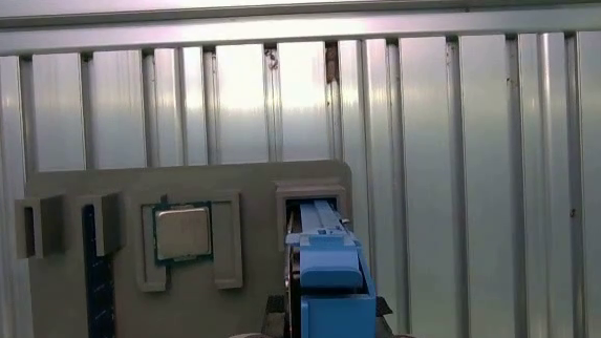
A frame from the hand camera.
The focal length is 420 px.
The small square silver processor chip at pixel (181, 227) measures 0.031 m across.
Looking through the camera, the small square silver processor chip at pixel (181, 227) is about 0.255 m away.
